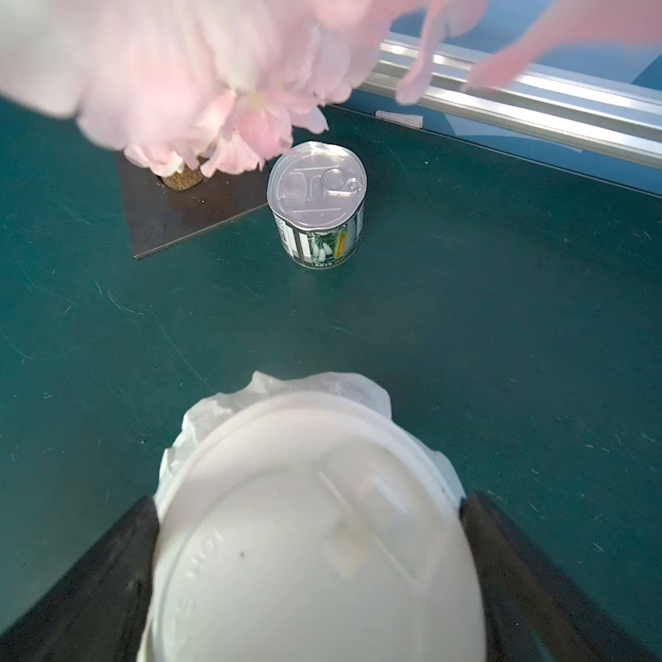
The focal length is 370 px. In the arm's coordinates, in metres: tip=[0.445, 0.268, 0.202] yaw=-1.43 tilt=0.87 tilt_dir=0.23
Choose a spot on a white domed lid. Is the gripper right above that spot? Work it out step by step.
White domed lid: pixel (305, 578)
Going straight down, the gripper lands at: (303, 529)
Gap right in the picture ≈ 0.002 m
Gap up in the picture ≈ -0.007 m
Picture right, in the arm's axes = (cos(yaw), sin(yaw)) = (cos(-1.43), sin(-1.43)) = (0.140, -0.990)
Picture up, in the arm's axes = (-sin(yaw), cos(yaw)) = (0.990, 0.140)
Move = gap right × picture right + gap up × picture up = 0.002 × (0.140, -0.990) + (-0.007) × (0.990, 0.140) = (-0.007, -0.003) m
Target = tip + move = (0.445, 0.268) + (-0.007, -0.003) = (0.438, 0.265) m
Length of the move = √((-0.007)² + (-0.003)²) = 0.008 m
Lined up (within 0.02 m)? 0.008 < 0.02, so yes
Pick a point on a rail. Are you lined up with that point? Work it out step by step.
Rail: pixel (604, 113)
Going straight down, the gripper lands at: (303, 529)
Gap right in the picture ≈ 0.230 m
Gap up in the picture ≈ 0.270 m
Picture right, in the arm's axes = (cos(yaw), sin(yaw)) = (cos(-1.43), sin(-1.43)) = (0.140, -0.990)
Picture up, in the arm's axes = (-sin(yaw), cos(yaw)) = (0.990, 0.140)
Move = gap right × picture right + gap up × picture up = 0.230 × (0.140, -0.990) + 0.270 × (0.990, 0.140) = (0.300, -0.190) m
Target = tip + move = (0.445, 0.268) + (0.300, -0.190) = (0.745, 0.078) m
Length of the move = √(0.300² + (-0.190)²) = 0.355 m
Lined up (within 0.02 m)? 0.355 ≥ 0.02, so no
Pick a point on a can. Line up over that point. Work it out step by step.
Can: pixel (316, 211)
Going straight down, the gripper lands at: (303, 529)
Gap right in the picture ≈ -0.004 m
Gap up in the picture ≈ 0.190 m
Picture right, in the arm's axes = (cos(yaw), sin(yaw)) = (cos(-1.43), sin(-1.43)) = (0.140, -0.990)
Picture up, in the arm's axes = (-sin(yaw), cos(yaw)) = (0.990, 0.140)
Move = gap right × picture right + gap up × picture up = -0.004 × (0.140, -0.990) + 0.190 × (0.990, 0.140) = (0.188, 0.031) m
Target = tip + move = (0.445, 0.268) + (0.188, 0.031) = (0.633, 0.299) m
Length of the move = √(0.188² + 0.031²) = 0.191 m
Lined up before the move (within 0.02 m)? 0.191 ≥ 0.02, so no
